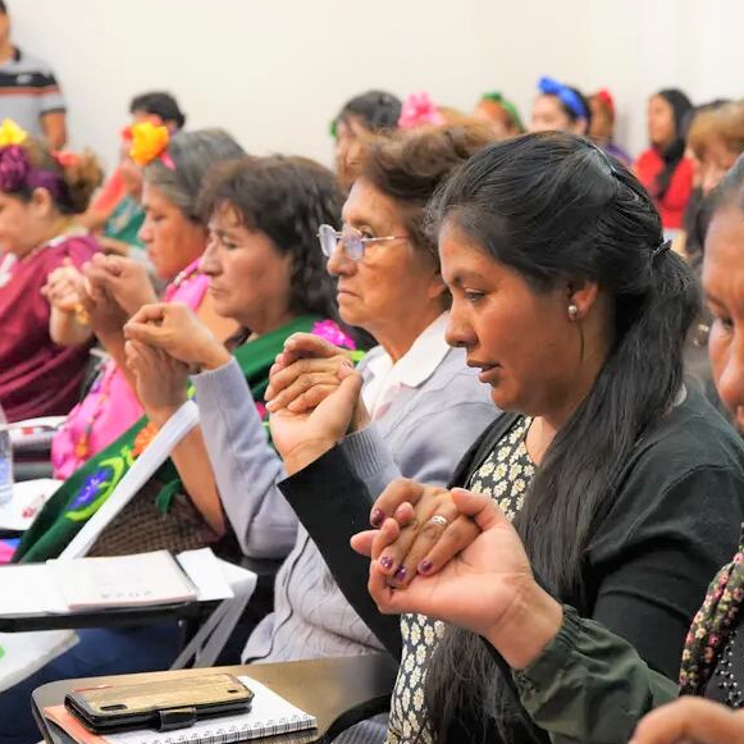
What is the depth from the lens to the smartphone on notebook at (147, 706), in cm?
182.3
